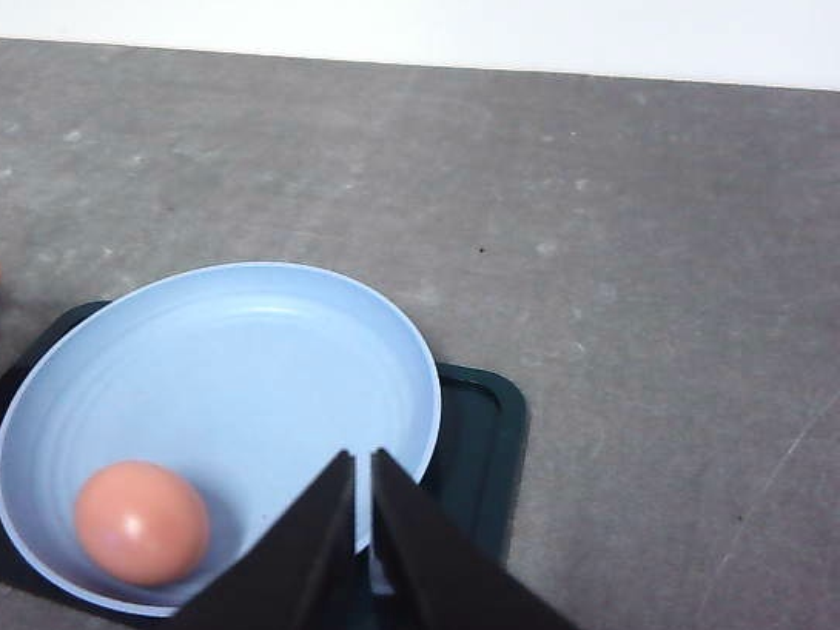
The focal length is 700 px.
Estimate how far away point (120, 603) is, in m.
0.250
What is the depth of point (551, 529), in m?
0.296
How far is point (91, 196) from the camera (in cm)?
52.5
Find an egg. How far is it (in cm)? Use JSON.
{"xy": [139, 516], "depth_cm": 26.1}
